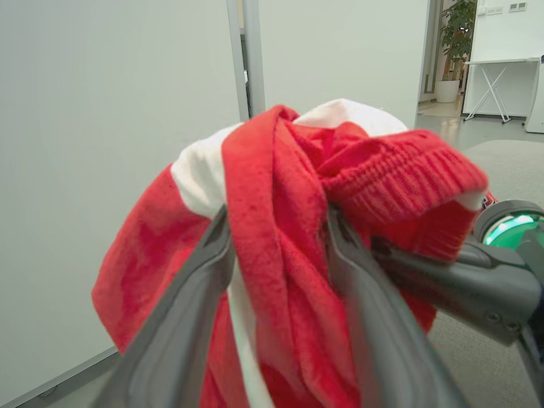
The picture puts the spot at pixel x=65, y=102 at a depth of 0.46 m.
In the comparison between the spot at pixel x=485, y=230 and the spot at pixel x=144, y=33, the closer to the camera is the spot at pixel x=485, y=230.
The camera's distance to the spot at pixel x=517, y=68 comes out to 2.91 m.
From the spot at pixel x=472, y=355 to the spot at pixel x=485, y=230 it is 0.30 m.
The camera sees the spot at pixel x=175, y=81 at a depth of 0.58 m.
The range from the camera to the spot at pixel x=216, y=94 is 0.64 m.
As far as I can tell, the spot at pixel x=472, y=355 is 0.35 m from the camera.
